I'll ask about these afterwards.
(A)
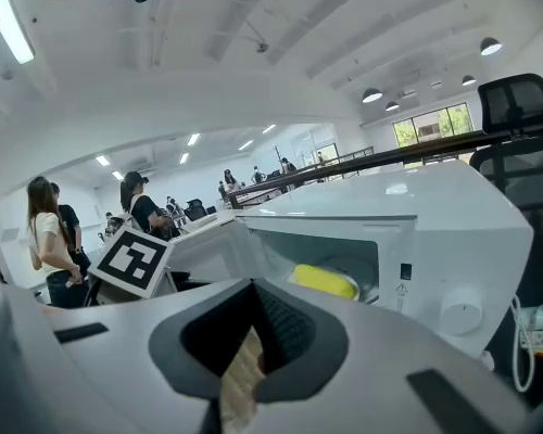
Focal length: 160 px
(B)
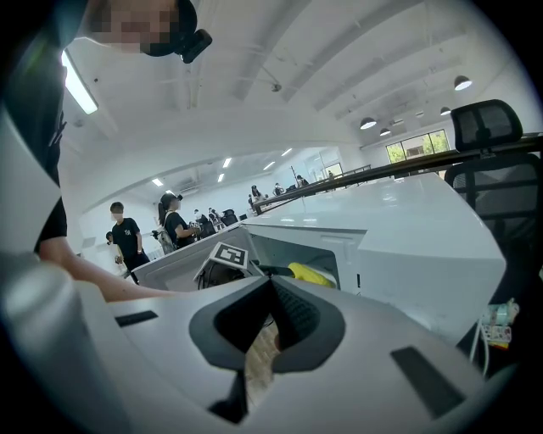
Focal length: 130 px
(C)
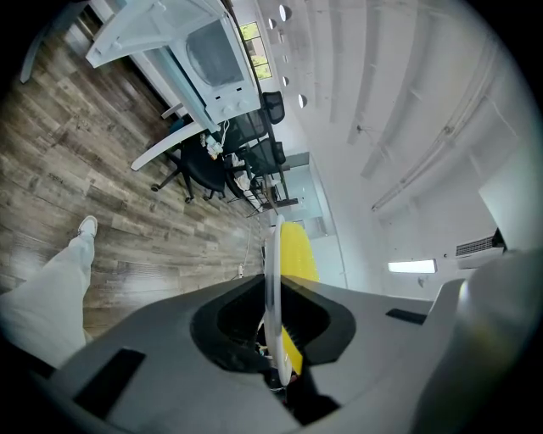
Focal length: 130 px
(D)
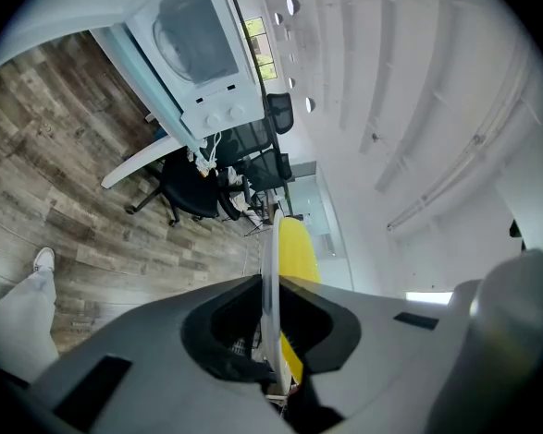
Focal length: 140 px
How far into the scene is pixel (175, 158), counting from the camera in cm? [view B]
about 217 cm
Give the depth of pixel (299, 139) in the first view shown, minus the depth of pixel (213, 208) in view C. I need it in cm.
313 cm
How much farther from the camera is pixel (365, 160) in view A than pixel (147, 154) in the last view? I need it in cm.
48 cm
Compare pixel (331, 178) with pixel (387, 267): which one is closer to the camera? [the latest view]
pixel (387, 267)
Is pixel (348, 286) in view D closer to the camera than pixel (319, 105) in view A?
yep
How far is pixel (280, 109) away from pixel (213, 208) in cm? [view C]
about 144 cm
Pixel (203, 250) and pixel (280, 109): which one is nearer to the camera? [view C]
pixel (280, 109)
